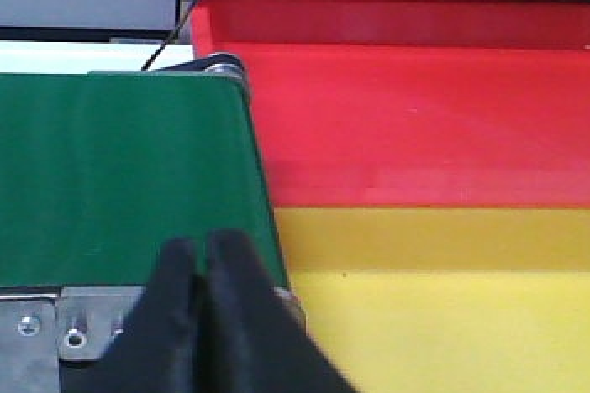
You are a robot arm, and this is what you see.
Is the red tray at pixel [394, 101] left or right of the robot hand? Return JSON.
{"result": "right"}

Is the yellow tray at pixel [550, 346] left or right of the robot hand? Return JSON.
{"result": "right"}

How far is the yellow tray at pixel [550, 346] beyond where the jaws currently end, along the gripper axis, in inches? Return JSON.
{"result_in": 7.2}

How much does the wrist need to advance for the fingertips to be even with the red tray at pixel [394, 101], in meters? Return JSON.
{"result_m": 0.391}

